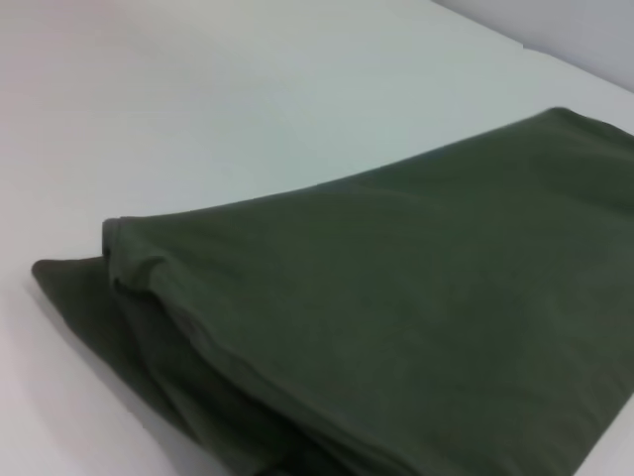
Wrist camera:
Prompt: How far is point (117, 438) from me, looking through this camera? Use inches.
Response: 9 inches.

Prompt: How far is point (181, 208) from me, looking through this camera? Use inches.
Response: 14 inches.

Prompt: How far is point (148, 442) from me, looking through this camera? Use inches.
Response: 9 inches.

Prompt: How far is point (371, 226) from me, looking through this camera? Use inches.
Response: 15 inches.

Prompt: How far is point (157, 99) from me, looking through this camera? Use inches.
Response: 19 inches.

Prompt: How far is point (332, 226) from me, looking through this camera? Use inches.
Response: 15 inches.

